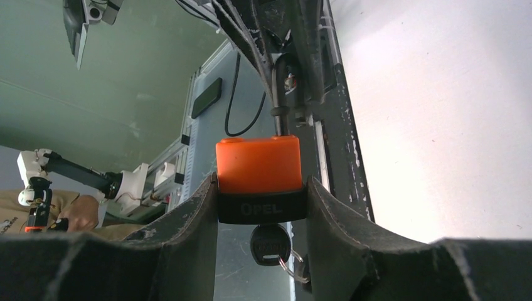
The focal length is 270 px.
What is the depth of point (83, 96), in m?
1.337
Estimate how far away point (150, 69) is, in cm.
126.6
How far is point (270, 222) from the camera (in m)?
0.131
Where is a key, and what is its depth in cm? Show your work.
Location: (270, 244)
Opposite edges: (250, 246), (290, 243)
Apparent size = sqrt((290 - 250)^2 + (246 - 243)^2) = 40 px
Actual size ≈ 2.1 cm
Distance from the camera = focal length * actual size / apparent size = 270 * 2.1 / 40 = 14.2 cm
